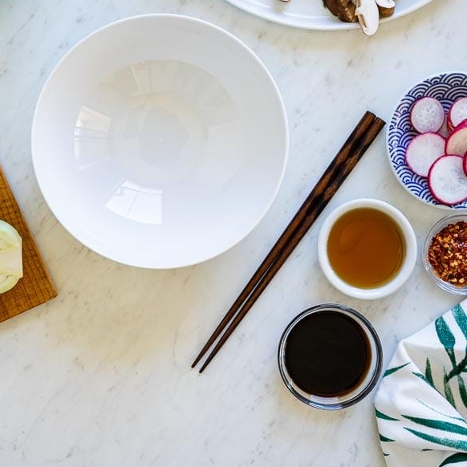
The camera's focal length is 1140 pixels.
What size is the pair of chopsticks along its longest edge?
around 22.6 cm
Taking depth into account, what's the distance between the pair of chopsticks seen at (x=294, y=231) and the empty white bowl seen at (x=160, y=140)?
around 11.9 cm
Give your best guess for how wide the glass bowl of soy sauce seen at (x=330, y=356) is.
around 7.7 cm
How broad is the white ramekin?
around 7.3 cm
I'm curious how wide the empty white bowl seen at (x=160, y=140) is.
around 18.6 cm
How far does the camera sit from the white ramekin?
around 82.8 cm
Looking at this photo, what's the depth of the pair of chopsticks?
around 83.7 cm
